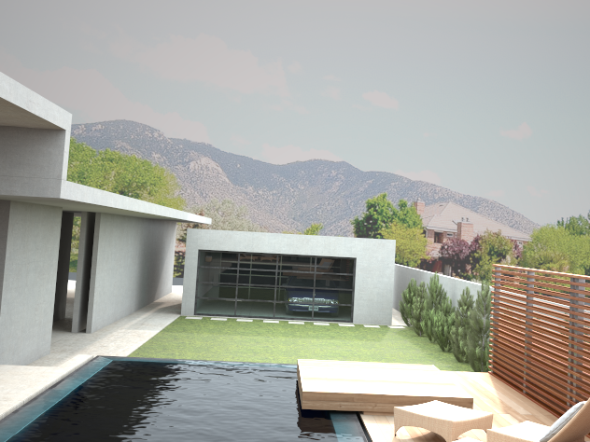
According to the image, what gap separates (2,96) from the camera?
28.3 ft

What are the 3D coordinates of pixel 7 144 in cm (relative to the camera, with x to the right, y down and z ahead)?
(-382, -104, 1121)

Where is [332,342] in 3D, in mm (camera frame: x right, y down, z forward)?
(991, 3133, 21548)

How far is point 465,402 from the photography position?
9.72 metres

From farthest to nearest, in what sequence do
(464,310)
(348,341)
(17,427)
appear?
(348,341) → (464,310) → (17,427)

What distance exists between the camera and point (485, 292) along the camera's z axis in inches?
673

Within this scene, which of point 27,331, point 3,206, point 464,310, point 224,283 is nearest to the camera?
point 3,206

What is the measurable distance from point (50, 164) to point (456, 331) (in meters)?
11.0

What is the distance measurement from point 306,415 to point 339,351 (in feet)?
34.2

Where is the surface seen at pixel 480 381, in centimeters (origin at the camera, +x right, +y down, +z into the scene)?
(278, 241, 1240)

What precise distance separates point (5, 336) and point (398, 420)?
809 centimetres

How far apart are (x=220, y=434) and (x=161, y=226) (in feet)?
78.7

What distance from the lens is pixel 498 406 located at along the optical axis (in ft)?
34.7

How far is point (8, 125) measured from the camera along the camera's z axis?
36.5 ft

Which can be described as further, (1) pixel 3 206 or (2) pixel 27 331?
(2) pixel 27 331

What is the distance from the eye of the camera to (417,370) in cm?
1162

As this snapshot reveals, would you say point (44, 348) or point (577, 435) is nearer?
point (577, 435)

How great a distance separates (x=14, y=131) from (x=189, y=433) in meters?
5.08

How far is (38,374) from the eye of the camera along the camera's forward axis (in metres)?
11.4

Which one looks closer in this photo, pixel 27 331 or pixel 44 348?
pixel 27 331

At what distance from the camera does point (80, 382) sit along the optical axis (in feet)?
35.9

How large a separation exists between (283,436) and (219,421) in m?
0.88

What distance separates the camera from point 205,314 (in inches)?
1064
